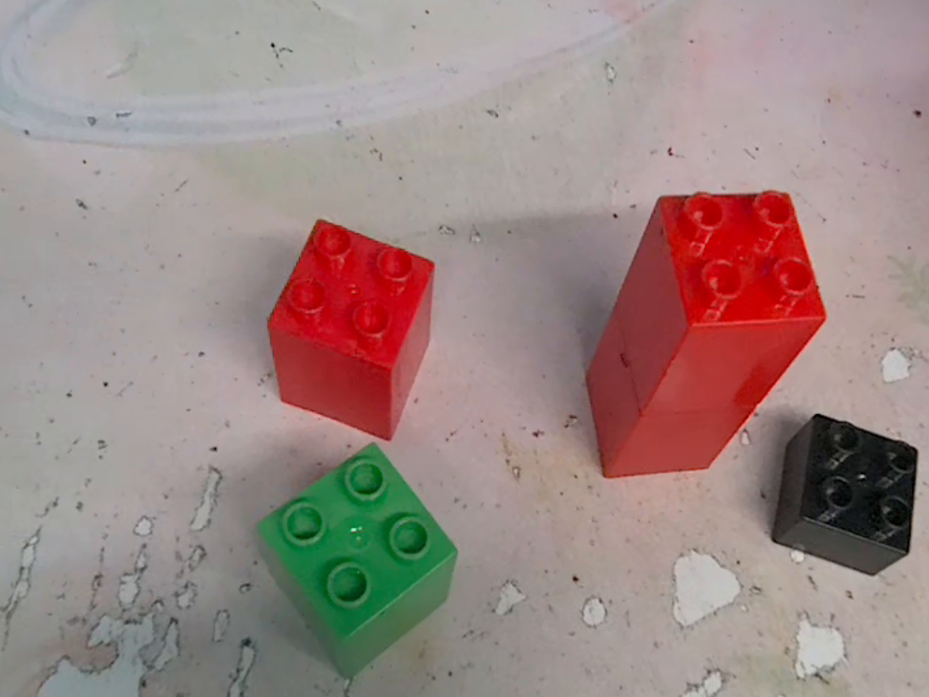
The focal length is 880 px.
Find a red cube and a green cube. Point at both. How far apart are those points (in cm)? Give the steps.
Red cube: at (353, 317), depth ≈ 20.9 cm
Green cube: at (360, 552), depth ≈ 19.3 cm
Gap in the image plane ≈ 5.0 cm
Depth gap = 20.9 - 19.3 = 1.6 cm
Total distance = sqrt(gap in the image plane^2 + depth gap^2) = sqrt(5.0^2 + 1.6^2) = 5.2 cm
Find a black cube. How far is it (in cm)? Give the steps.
Position in the image: (851, 470)
Opposite edges: (783, 473), (912, 516)
Apparent span = sqrt((912 - 783)^2 + (516 - 473)^2) = 136 px
True span ≈ 3.6 cm
Distance = focal length * true span / apparent span = 880 * 3.6 / 136 = 23.3 cm
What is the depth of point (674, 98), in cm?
31.1
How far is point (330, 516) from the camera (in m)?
0.195
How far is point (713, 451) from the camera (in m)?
0.246
